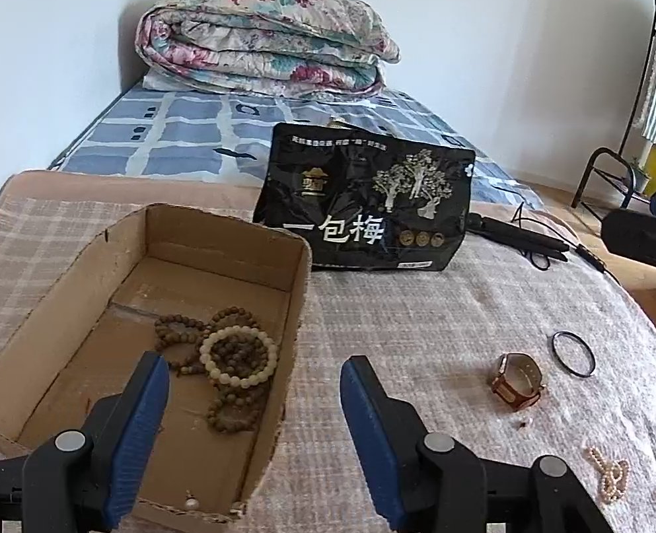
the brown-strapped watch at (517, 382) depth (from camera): 0.362 m
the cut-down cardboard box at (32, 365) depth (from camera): 0.215 m
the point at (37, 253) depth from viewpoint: 0.351 m
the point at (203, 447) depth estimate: 0.242 m
